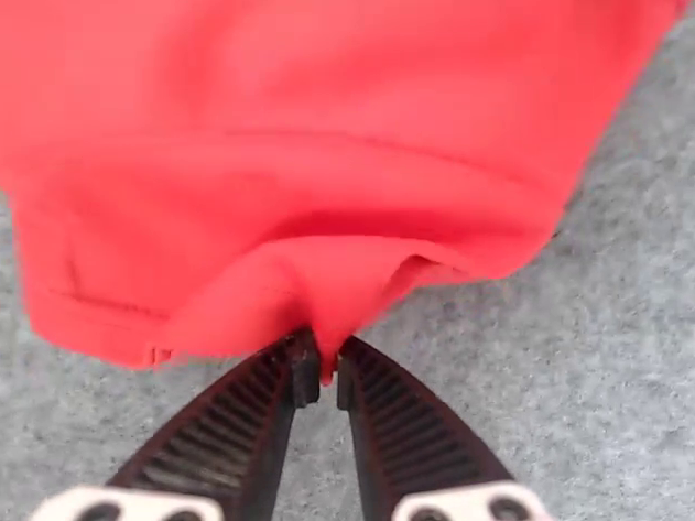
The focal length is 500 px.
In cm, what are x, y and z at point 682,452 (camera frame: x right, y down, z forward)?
(11.9, 6.8, 17.4)

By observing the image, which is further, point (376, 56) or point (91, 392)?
point (91, 392)

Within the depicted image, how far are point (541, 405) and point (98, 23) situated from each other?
168 millimetres

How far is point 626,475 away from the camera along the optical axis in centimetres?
17.5

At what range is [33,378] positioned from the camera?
0.489ft

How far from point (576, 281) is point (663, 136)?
0.049 meters

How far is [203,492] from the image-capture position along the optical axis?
0.079m

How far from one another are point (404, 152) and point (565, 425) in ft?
0.362

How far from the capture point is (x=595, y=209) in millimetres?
148

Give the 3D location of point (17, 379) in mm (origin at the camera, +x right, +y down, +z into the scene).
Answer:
(-98, 35, 149)

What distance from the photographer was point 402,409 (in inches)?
3.97

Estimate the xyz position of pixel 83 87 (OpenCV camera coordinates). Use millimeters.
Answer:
(-63, -42, 121)

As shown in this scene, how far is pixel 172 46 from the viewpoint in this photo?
0.119 metres

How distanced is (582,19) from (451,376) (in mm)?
108

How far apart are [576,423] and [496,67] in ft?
0.391

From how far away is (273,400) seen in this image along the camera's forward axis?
0.340 feet

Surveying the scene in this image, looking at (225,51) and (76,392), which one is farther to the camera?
(76,392)

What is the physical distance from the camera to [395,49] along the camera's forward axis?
0.124m

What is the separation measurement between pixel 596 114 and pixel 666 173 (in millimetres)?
33

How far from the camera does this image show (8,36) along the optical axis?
0.118 m

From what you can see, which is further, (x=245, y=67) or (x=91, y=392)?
(x=91, y=392)
